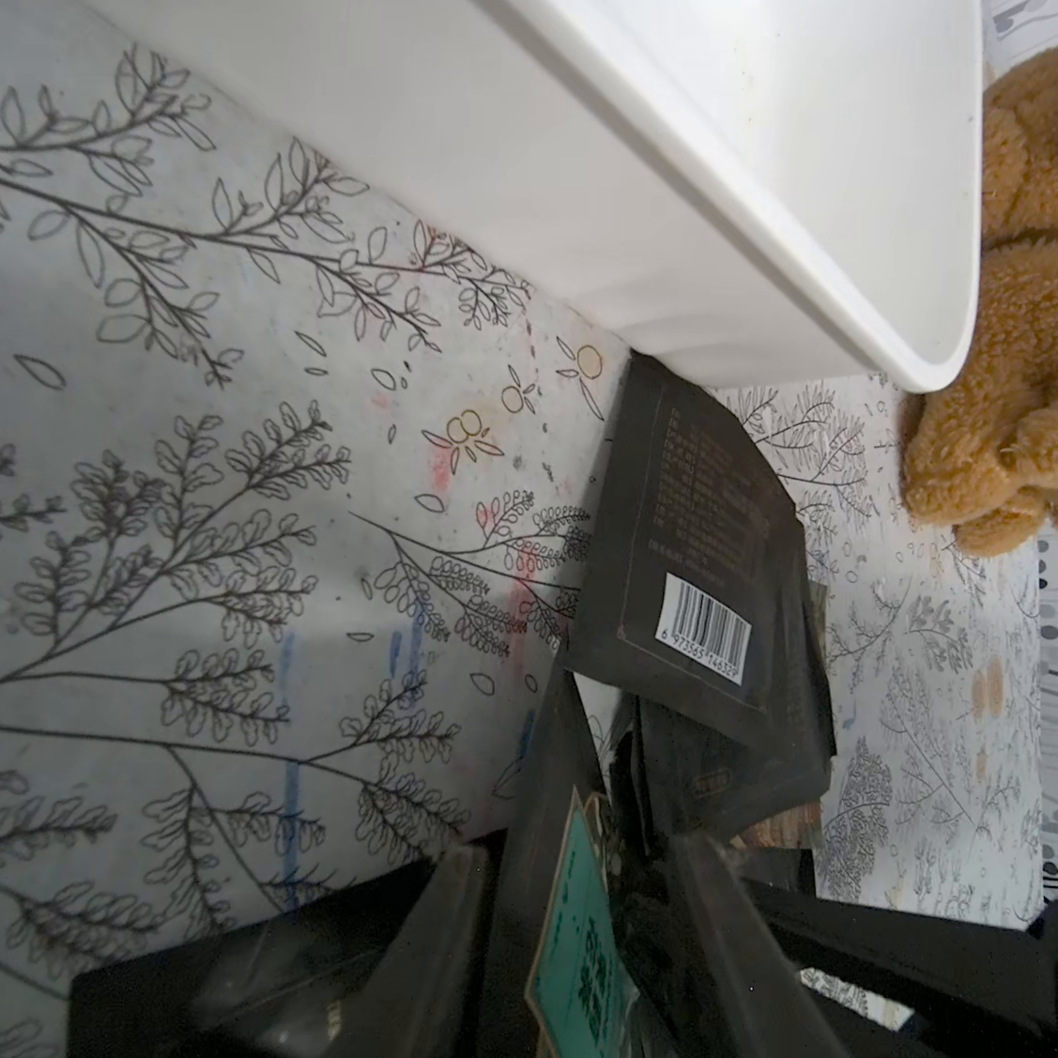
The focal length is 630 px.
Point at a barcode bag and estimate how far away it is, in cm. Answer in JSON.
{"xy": [688, 613], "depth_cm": 16.3}
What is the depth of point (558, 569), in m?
0.149
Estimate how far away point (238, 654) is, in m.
0.100
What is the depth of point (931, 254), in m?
0.176
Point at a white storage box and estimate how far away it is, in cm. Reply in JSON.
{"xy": [688, 128], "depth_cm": 7.8}
